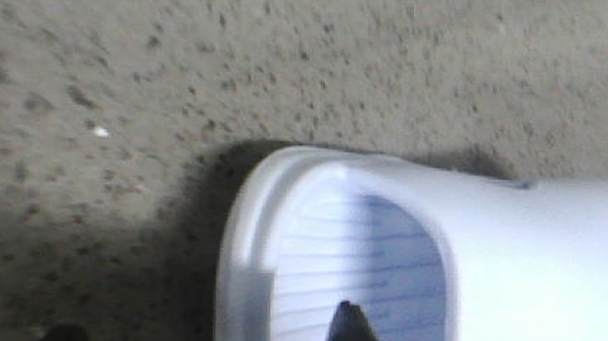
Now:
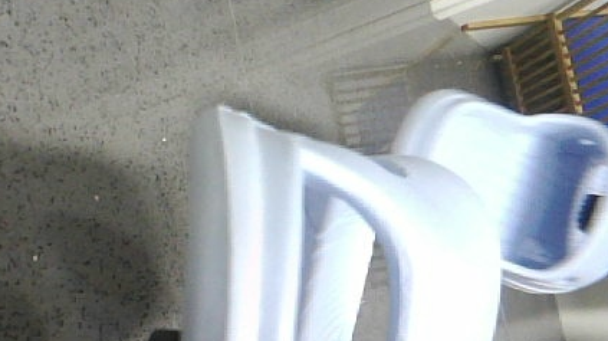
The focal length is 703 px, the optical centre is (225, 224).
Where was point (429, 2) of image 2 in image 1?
out of view
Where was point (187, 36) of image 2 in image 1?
out of view
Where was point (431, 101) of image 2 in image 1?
out of view
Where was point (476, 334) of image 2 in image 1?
out of view
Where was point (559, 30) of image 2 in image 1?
out of view
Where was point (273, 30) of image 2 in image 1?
out of view
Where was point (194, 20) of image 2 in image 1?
out of view
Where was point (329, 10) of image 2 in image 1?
out of view
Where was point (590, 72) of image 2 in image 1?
out of view
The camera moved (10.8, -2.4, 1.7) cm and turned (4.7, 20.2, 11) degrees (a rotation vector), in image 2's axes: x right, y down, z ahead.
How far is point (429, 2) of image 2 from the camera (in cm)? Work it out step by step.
Match in image 1: out of view, so can't triangulate
Depth ≈ 121.0 cm
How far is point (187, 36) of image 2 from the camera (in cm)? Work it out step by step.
Match in image 1: out of view, so can't triangulate
Depth ≈ 45.6 cm
